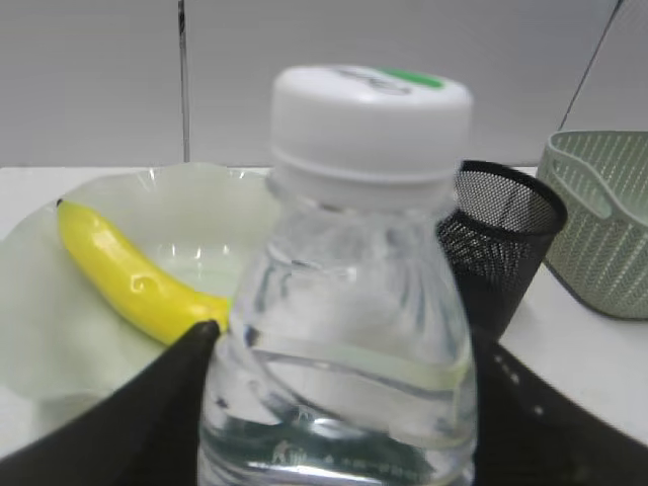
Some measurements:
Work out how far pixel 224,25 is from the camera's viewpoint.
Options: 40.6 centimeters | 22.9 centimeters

40.6 centimeters

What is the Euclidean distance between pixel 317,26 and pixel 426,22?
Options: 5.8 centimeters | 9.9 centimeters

9.9 centimeters

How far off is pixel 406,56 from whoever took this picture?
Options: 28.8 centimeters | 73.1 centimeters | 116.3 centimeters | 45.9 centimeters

45.9 centimeters

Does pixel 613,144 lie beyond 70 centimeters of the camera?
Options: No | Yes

No

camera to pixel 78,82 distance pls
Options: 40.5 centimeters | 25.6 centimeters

40.5 centimeters

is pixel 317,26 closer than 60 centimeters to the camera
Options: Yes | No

Yes

